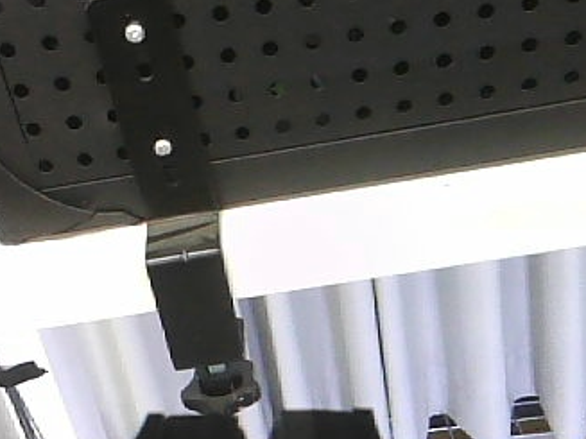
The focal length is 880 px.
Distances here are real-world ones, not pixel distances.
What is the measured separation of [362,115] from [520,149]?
0.217 ft

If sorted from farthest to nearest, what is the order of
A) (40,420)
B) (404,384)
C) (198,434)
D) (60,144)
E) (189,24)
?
(404,384) → (40,420) → (60,144) → (189,24) → (198,434)

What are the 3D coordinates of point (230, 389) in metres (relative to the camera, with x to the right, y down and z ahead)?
(-0.028, 0.076, 0.388)

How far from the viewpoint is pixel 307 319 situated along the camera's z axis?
1249mm

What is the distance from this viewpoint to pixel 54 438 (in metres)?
0.74

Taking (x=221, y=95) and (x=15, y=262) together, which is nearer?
(x=221, y=95)

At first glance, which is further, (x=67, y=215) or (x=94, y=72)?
(x=67, y=215)

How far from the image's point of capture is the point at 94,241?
1.200 feet

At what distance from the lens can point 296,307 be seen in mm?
1224

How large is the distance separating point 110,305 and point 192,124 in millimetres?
81

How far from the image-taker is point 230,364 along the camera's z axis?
39.0cm

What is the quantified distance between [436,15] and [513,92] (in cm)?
4.5

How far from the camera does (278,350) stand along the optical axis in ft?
4.12

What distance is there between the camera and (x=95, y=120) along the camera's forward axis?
0.34m

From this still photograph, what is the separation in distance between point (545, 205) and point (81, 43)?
18.7 centimetres

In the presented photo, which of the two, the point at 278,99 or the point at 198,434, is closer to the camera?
the point at 198,434

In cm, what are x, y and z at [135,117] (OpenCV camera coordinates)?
(-6.1, -3.9, 34.0)

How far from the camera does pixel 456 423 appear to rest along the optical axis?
138.9 centimetres

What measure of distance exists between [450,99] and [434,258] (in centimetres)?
6.3

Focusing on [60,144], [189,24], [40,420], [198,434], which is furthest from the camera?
[40,420]

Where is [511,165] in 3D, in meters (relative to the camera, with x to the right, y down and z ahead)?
(0.089, -0.022, 0.365)

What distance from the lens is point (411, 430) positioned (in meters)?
1.32

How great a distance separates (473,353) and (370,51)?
1004mm
